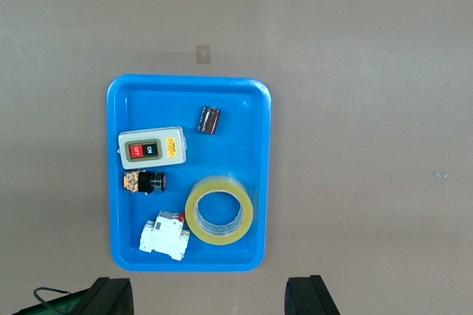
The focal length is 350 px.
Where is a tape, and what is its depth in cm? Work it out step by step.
Pixel: (213, 234)
Edge pixels: (219, 175), (219, 244)
Size in the image = 244 − 175 = 69 px
Actual size ≈ 11.5 cm
Distance = focal length × actual size ÷ size in the image = 350 × 11.5 ÷ 69 = 58.3 cm
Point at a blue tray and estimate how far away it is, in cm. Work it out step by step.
Pixel: (141, 101)
Edge pixels: (188, 76), (188, 270)
Size in the image = 270 − 76 = 194 px
Actual size ≈ 32.9 cm
Distance = focal length × actual size ÷ size in the image = 350 × 32.9 ÷ 194 = 59.4 cm
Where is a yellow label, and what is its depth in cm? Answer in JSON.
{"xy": [171, 146], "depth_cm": 54.6}
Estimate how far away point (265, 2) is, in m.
0.56
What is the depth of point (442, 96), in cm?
60.6
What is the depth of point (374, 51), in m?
0.59
